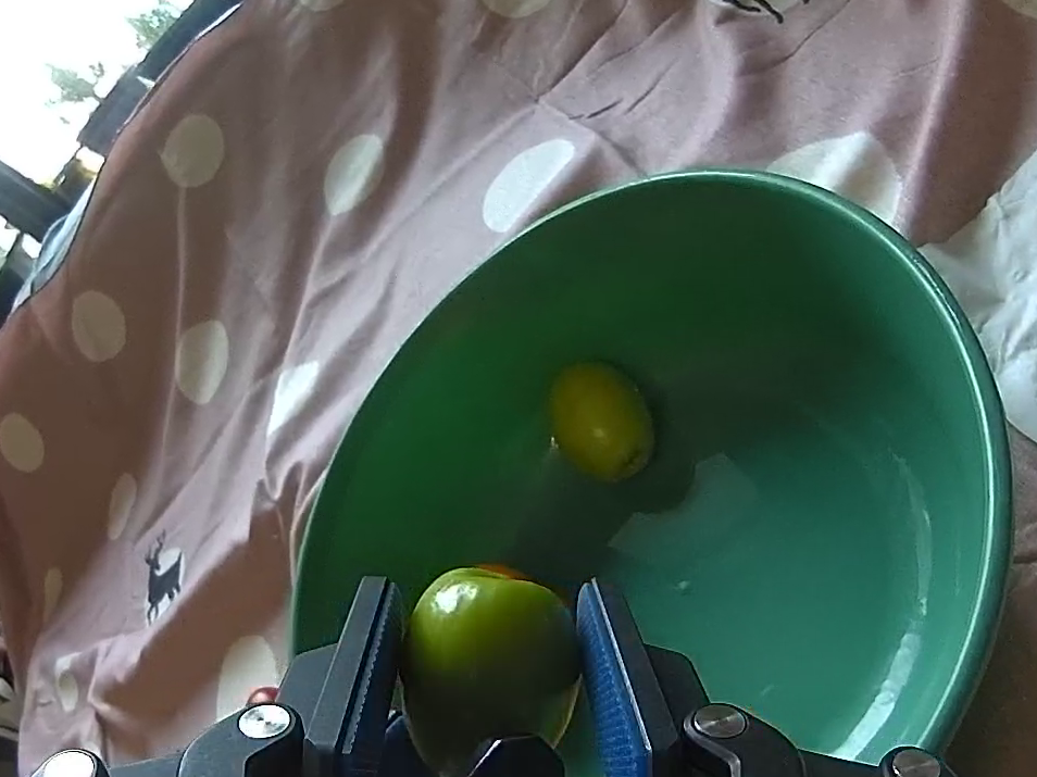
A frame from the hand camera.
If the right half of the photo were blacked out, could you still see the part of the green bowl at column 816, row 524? no
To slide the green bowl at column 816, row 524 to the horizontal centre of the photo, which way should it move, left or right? left
